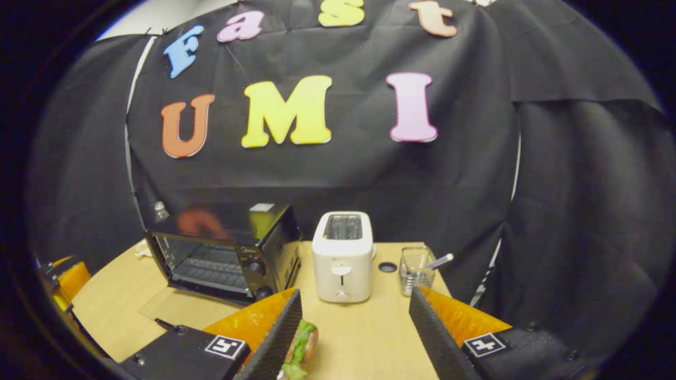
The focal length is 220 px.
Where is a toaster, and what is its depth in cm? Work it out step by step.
Position in the image: (342, 247)
Opposite edges: (313, 257), (373, 257)
Apparent span = 373 - 313 = 60 px
True span ≈ 12.7 cm
Depth = focal length × true span / apparent span = 220 × 12.7 / 60 = 46.6 cm
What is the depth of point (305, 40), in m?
0.66
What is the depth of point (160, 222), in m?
0.45
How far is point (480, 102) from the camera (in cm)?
67.1
